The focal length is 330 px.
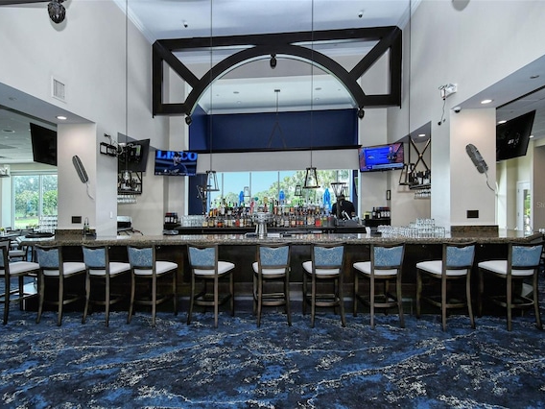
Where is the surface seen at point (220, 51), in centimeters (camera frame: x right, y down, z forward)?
(-125, -365, 779)

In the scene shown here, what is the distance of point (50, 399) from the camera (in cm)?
250

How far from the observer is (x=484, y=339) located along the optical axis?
3.70 m

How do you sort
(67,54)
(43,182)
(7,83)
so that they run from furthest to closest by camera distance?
(43,182) → (67,54) → (7,83)

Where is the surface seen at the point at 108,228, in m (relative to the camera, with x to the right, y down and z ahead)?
(-2.96, 0.43, 5.85)

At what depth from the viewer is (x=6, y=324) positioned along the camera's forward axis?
4.13 m

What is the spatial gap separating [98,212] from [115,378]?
342 centimetres

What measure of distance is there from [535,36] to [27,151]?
1286 cm

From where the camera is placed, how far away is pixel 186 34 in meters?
7.21

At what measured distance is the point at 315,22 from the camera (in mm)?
6816

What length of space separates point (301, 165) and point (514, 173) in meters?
8.11

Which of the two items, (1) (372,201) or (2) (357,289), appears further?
(1) (372,201)

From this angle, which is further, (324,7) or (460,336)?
(324,7)

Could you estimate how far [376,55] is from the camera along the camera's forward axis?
680cm

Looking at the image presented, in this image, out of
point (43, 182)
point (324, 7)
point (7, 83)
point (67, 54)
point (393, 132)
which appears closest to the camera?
point (7, 83)

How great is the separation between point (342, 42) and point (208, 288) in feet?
18.8

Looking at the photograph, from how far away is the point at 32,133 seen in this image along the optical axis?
5.55m

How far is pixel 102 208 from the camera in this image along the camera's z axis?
5621mm

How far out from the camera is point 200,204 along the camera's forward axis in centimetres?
1167

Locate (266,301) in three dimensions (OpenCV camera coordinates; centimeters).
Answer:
(-8, 125, 419)

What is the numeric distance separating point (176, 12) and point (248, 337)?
6147mm

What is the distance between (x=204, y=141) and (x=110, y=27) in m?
5.46

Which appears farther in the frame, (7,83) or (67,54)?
(67,54)
